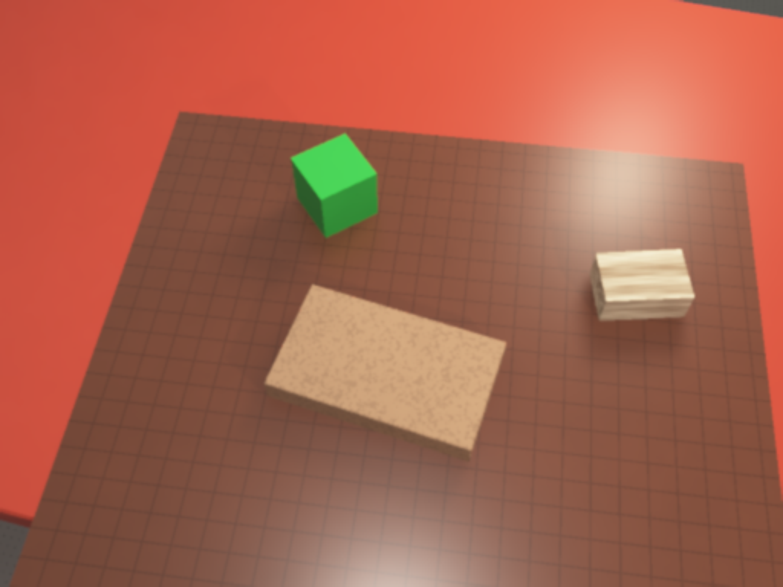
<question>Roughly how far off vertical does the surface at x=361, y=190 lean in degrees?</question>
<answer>1</answer>
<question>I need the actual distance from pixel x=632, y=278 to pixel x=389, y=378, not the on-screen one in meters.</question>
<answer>0.202</answer>
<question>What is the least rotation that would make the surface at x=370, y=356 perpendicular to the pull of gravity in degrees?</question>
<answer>0</answer>
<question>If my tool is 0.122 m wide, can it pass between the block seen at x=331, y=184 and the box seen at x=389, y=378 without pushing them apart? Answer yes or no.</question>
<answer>No.</answer>
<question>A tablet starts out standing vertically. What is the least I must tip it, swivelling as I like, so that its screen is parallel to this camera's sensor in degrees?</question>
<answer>57</answer>
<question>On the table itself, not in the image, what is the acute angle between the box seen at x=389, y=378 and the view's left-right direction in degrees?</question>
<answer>20</answer>
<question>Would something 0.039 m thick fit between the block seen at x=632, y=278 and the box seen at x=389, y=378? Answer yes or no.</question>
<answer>Yes.</answer>
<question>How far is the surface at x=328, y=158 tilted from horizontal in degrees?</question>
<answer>0</answer>
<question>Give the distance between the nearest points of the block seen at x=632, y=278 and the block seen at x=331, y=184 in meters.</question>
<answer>0.182</answer>
